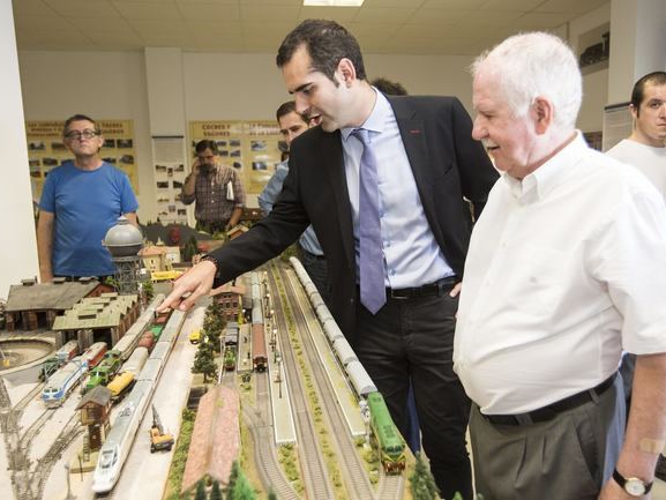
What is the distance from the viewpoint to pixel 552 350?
57.6 inches

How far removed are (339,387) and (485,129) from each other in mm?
1371

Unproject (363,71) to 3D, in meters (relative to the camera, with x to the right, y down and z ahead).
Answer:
(0.14, -0.85, 2.49)

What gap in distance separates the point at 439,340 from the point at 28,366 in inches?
85.1

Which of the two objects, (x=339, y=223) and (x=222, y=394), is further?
(x=339, y=223)

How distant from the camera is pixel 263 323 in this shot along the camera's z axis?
3.26 m

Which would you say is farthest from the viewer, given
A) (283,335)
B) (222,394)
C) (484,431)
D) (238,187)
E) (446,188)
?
(238,187)

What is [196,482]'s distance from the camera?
157 centimetres

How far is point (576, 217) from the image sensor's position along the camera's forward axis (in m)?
1.41

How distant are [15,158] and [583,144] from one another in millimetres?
5308

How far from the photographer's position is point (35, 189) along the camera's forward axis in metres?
11.2

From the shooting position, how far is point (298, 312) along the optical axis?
3.62 metres

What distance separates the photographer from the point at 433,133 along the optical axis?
8.42ft

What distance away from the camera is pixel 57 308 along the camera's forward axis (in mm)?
3350

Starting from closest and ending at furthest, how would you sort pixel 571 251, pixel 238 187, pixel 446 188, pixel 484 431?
pixel 571 251 < pixel 484 431 < pixel 446 188 < pixel 238 187

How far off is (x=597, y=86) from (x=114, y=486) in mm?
9744

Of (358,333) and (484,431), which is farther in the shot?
(358,333)

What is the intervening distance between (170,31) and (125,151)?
2887 mm

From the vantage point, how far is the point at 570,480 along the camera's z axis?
1557 mm

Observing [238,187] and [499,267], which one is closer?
[499,267]

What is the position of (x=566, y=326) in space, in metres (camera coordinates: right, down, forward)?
(0.65, 0.21, 1.44)

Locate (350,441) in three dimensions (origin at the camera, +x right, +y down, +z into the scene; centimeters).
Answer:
(6, 71, 194)

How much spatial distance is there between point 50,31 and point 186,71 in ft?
8.24
